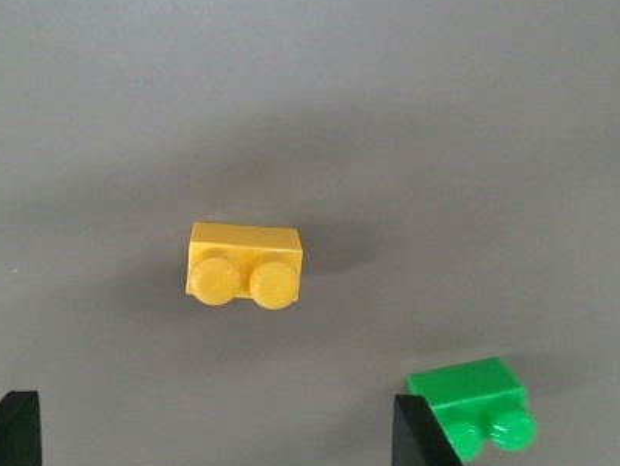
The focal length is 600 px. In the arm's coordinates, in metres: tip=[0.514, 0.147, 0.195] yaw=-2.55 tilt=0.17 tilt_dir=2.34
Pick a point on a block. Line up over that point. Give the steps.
Block: at (237, 260)
Where the gripper would land: (228, 202)
Error right in the picture ≈ 0.005 m
Error up in the picture ≈ -0.021 m
Picture right, in the arm's axes = (cos(yaw), sin(yaw)) = (cos(-2.55), sin(-2.55)) = (-0.830, -0.558)
Picture up, in the arm's axes = (-sin(yaw), cos(yaw)) = (0.558, -0.830)
Move = error right × picture right + error up × picture up = 0.005 × (-0.830, -0.558) + (-0.021) × (0.558, -0.830) = (-0.016, 0.015) m
Target = tip + move = (0.514, 0.147) + (-0.016, 0.015) = (0.498, 0.162) m
Distance to move = √((-0.016)² + 0.015²) = 0.022 m
Lined up already (within 0.02 m)? 0.022 ≥ 0.02, so no
